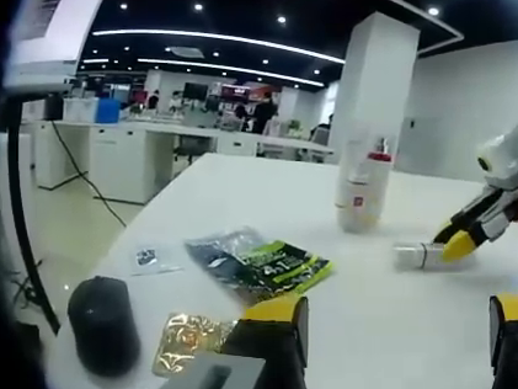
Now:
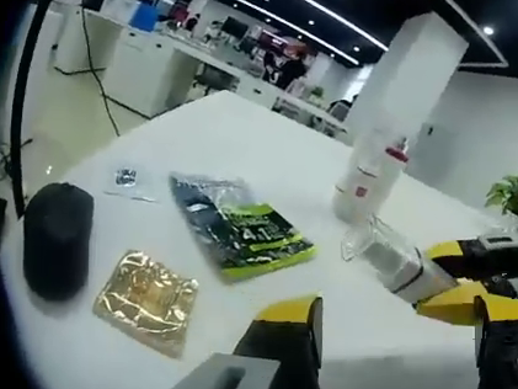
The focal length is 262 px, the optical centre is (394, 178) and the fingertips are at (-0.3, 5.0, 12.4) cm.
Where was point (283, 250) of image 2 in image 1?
[304, 274]
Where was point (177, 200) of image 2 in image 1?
[198, 261]
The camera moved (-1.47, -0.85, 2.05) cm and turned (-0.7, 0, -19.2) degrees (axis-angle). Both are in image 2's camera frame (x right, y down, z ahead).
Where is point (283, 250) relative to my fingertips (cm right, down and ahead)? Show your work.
Match in image 1: (304, 274)
Lens distortion: too large to triangulate
Depth: about 22.2 cm
Right of the camera: about -10.4 cm
Down from the camera: about 6.7 cm
Offset = (right, down, depth) - fingertips = (-10.4, 6.7, 22.2) - (-0.3, 5.0, 12.4) = (-10.1, 1.7, 9.8) cm
Between the fingers? no
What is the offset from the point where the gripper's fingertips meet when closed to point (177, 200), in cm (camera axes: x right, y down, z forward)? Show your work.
Match in image 1: (198, 261)
Lens distortion: too large to triangulate
Depth: about 18.0 cm
Right of the camera: about -20.2 cm
Down from the camera: about 2.0 cm
Offset = (right, down, depth) - fingertips = (-20.2, 2.0, 18.0) - (-0.3, 5.0, 12.4) = (-19.9, -3.0, 5.6) cm
Between the fingers? no
